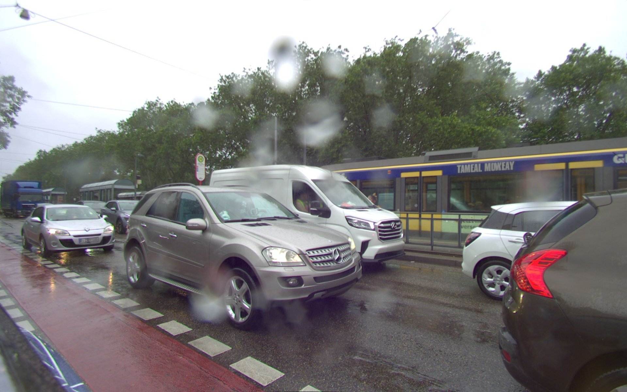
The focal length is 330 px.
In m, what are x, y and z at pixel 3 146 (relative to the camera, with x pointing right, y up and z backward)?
(-34.84, 5.32, -37.19)

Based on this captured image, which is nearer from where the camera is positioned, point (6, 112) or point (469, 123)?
point (469, 123)

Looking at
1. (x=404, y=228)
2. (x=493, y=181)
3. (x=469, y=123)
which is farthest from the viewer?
(x=469, y=123)

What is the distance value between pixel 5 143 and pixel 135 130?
29.7 metres

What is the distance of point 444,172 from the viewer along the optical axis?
11350 mm

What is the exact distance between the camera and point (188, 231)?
4494 millimetres

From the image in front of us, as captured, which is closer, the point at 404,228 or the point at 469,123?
the point at 404,228

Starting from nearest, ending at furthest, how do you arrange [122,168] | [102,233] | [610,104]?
1. [102,233]
2. [610,104]
3. [122,168]

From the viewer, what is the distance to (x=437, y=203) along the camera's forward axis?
11420mm

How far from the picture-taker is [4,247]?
440 inches

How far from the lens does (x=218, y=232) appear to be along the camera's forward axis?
4.21 m

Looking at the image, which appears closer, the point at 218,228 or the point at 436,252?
the point at 218,228

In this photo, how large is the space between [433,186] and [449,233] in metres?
1.68

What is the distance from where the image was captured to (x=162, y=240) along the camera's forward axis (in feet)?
16.2

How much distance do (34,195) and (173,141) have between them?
69.4 feet

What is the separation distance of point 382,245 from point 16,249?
1216cm

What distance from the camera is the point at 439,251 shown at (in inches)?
337

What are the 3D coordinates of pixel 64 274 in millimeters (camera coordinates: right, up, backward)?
(-6637, -2104, -8843)

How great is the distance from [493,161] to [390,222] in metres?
5.72

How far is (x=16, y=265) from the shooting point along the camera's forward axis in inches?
312

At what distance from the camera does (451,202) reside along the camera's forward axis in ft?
36.9

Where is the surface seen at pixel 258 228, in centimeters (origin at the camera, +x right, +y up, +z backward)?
(-62, -41, -400)

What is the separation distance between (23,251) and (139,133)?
1995 inches
